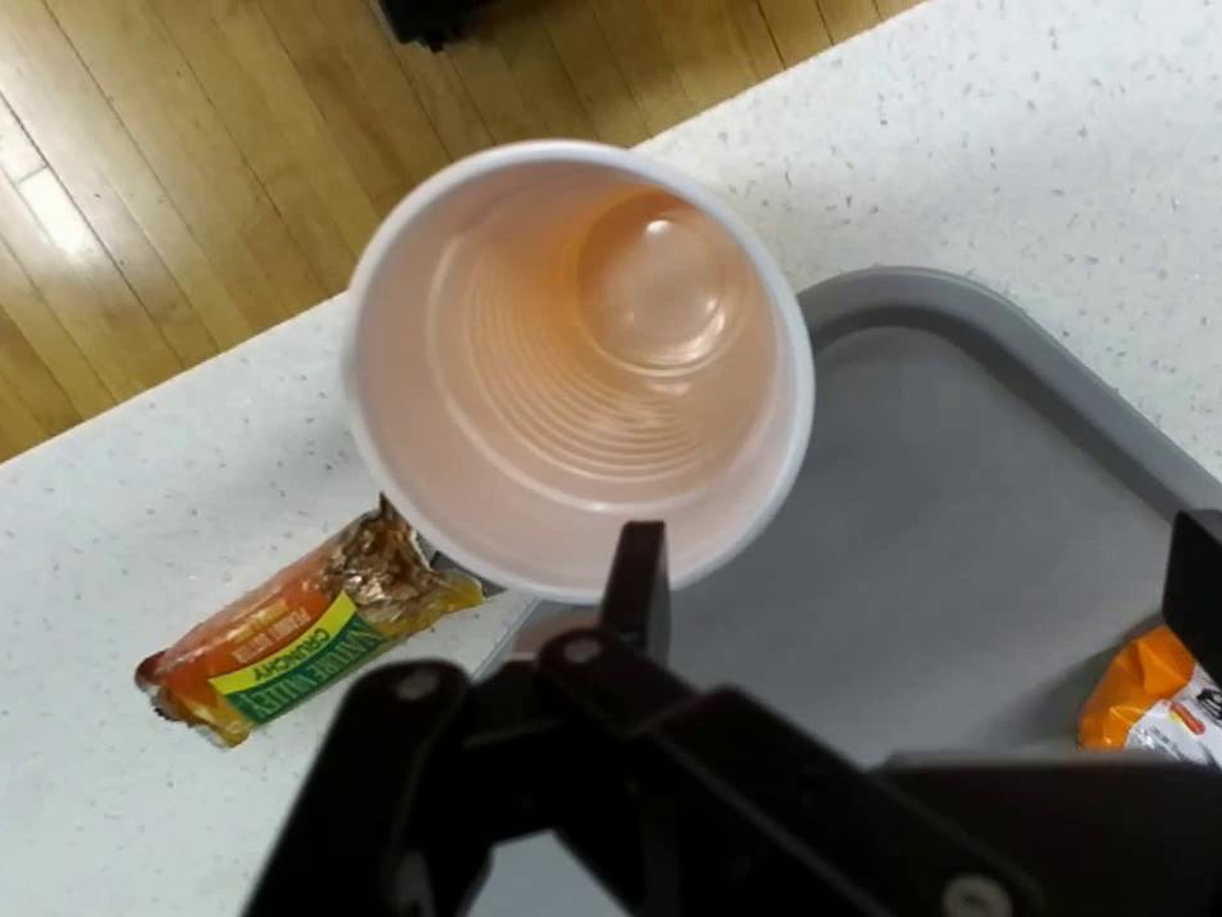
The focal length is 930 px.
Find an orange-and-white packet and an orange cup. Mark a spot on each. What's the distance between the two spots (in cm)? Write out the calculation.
Orange-and-white packet: at (1143, 688), depth ~ 29.4 cm
Orange cup: at (531, 382), depth ~ 24.3 cm
Offset in the image plane ~ 20.4 cm
Depth offset = 29.4 - 24.3 = 5.1 cm
Total distance = sqrt(offset in the image plane**2 + depth offset**2) = sqrt(20.4**2 + 5.1**2) = 21.0 cm
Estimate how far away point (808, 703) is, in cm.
33.8
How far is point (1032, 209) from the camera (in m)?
0.277
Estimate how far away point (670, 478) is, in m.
0.230
